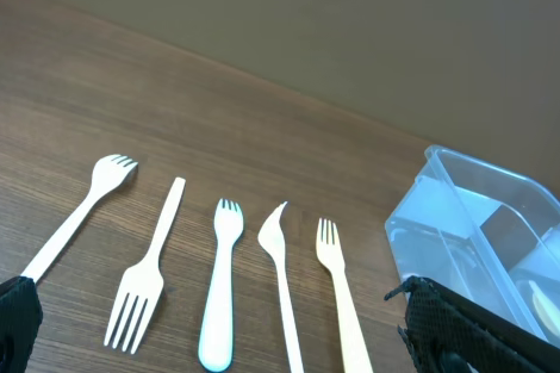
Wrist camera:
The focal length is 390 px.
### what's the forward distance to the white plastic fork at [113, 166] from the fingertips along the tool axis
0.226 metres

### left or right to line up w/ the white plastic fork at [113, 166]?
left

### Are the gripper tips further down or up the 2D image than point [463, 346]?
up

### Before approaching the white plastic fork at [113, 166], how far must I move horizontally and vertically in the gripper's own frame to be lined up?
left by 0.096 metres, then down by 0.080 metres

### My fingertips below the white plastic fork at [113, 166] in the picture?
yes

